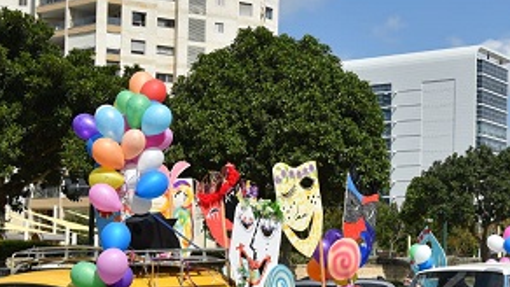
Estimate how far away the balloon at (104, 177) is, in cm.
852.3
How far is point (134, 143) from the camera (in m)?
8.688
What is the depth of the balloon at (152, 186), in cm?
843.0
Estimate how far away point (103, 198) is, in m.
8.219
